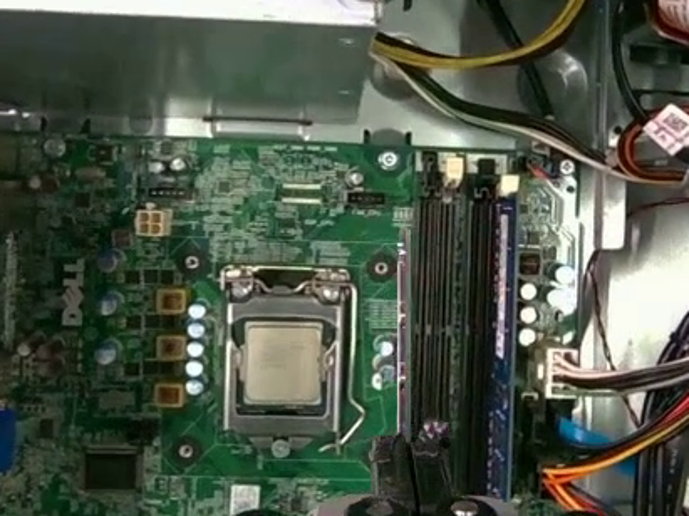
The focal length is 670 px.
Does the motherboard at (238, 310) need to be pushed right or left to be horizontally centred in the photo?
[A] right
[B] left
A
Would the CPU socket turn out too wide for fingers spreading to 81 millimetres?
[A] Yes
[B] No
B
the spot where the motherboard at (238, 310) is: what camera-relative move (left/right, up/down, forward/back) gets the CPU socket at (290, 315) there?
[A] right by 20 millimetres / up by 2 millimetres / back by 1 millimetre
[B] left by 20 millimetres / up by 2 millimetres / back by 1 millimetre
B
